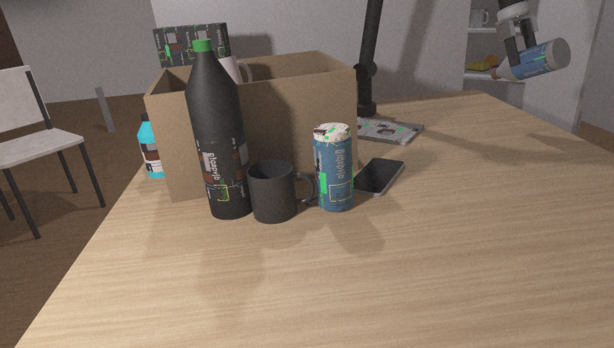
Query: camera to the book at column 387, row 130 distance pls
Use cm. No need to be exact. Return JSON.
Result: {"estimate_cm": 102}
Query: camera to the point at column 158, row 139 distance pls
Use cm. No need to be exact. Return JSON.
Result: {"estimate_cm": 72}
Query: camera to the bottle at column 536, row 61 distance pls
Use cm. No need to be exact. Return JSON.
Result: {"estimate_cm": 84}
